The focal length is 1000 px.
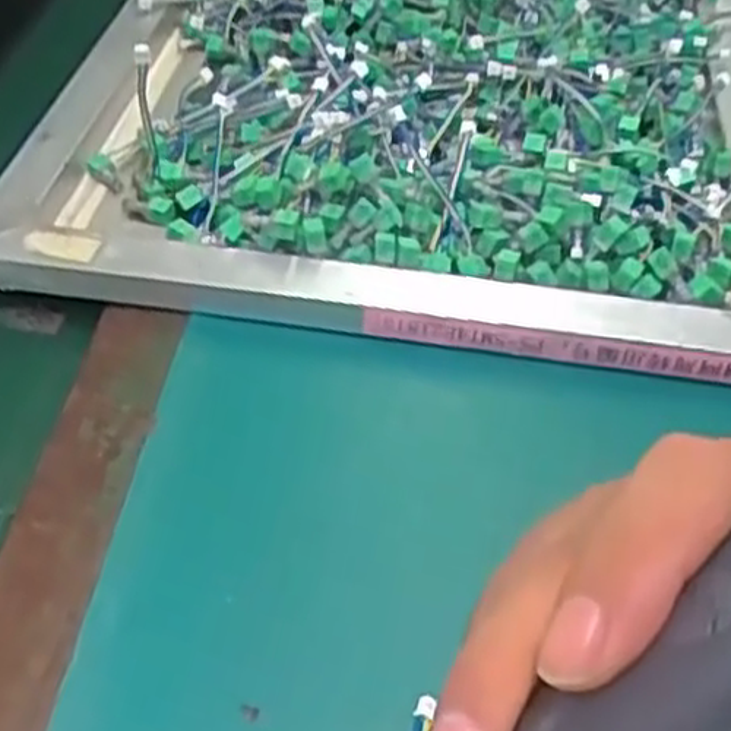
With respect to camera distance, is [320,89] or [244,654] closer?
[244,654]

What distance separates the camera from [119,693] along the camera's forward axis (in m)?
0.347

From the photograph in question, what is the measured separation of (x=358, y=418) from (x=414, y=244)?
0.102 metres

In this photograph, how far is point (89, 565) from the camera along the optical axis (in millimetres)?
385

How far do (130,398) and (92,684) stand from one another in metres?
0.141

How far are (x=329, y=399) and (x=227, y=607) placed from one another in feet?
0.410

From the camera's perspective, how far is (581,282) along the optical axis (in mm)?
497

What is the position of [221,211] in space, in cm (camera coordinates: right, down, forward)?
(-7.6, -8.1, 52.8)

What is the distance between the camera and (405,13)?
69.7cm

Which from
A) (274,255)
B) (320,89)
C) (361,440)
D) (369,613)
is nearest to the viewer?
(369,613)

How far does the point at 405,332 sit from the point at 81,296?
16.4cm

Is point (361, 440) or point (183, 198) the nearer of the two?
point (361, 440)

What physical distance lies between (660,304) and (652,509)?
1.059 feet

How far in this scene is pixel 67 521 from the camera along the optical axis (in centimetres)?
40.1

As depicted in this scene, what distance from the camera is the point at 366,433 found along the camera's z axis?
454 millimetres

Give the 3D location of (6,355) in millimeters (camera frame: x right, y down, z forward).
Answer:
(-181, -5, 500)

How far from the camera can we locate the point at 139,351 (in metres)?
0.480

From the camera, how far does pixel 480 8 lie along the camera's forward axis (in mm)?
756

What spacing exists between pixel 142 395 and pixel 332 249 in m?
0.129

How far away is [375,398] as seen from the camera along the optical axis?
47.0cm

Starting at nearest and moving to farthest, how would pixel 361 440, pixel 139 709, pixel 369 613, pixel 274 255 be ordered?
pixel 139 709, pixel 369 613, pixel 361 440, pixel 274 255

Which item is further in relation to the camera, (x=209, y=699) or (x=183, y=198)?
(x=183, y=198)

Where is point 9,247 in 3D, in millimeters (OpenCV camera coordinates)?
(-179, -59, 499)
